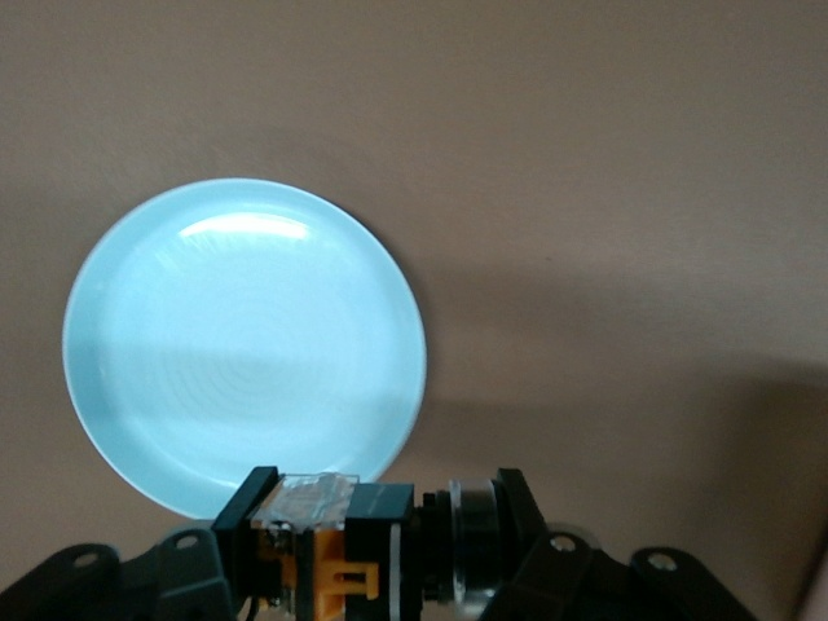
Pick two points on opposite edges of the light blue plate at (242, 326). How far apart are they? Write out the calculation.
Physical size: about 18.3 cm
Opposite edges: (67, 382), (414, 300)
Size in the image = sqrt((414 - 67)^2 + (382 - 300)^2) = 357 px
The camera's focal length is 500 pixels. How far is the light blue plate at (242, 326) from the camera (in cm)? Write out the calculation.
Distance = focal length * physical size / size in the image = 500 * 18.3 / 357 = 25.6 cm
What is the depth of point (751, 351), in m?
0.29
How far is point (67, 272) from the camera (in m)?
0.26
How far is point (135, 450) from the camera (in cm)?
26.8
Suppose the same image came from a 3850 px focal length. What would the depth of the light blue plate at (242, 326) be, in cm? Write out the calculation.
Distance = focal length * physical size / size in the image = 3850 * 18.3 / 357 = 197.4 cm
